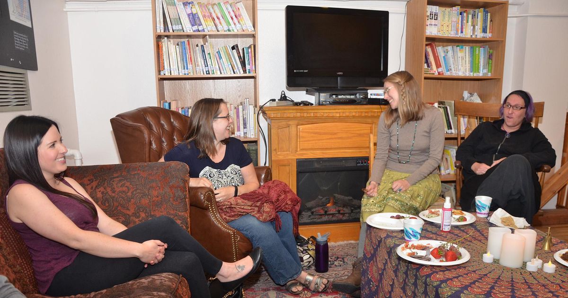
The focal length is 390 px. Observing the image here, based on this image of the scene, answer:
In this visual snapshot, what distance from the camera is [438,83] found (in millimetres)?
3498

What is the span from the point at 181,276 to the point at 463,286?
3.11ft

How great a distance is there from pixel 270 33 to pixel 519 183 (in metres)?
2.08

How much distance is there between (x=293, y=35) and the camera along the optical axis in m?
2.93

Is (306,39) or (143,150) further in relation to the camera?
(306,39)

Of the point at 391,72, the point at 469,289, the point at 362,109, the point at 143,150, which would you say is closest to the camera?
the point at 469,289

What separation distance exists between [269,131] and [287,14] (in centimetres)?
87

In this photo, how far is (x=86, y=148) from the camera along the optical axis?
3145 mm

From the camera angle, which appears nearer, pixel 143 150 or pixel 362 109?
pixel 143 150

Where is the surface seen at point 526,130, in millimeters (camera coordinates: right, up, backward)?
(1577, 122, -2543)

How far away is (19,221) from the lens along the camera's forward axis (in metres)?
1.33

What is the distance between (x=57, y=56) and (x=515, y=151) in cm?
319

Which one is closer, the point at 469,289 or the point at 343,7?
the point at 469,289

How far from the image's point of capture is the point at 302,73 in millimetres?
2998

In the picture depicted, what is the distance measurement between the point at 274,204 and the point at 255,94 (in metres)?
1.22

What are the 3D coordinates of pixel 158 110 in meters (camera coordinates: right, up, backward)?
(-0.83, 0.25, -2.57)

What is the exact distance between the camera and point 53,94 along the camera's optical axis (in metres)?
2.69

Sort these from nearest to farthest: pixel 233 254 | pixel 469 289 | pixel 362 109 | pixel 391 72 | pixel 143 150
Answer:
pixel 469 289 < pixel 233 254 < pixel 143 150 < pixel 362 109 < pixel 391 72

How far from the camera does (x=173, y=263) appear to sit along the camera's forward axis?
58.5 inches

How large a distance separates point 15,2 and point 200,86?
135 cm

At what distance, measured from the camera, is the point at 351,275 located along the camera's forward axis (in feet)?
6.98

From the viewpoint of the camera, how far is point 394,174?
8.02 feet

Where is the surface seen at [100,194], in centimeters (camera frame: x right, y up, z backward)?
(-80, -20, -170)
